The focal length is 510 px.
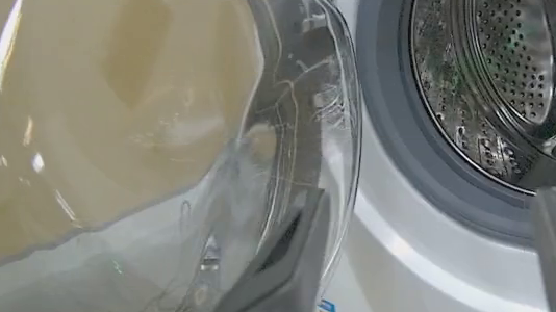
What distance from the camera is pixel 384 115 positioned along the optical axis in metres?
0.526

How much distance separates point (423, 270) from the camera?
1.793 ft

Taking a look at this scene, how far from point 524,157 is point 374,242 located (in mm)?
352

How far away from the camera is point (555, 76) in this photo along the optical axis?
721 mm

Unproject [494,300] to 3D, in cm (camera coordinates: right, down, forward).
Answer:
(21.9, 15.1, 49.1)

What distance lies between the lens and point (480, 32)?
80.0 cm

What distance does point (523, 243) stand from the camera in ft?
1.469

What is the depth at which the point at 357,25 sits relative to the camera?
1.637 ft

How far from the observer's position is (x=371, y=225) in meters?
0.581

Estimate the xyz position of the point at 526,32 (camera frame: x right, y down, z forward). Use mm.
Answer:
(379, -196, 736)

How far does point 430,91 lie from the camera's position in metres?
0.564

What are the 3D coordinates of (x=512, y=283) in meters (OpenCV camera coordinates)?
(0.231, 0.129, 0.471)

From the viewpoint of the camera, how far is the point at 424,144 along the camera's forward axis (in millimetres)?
538
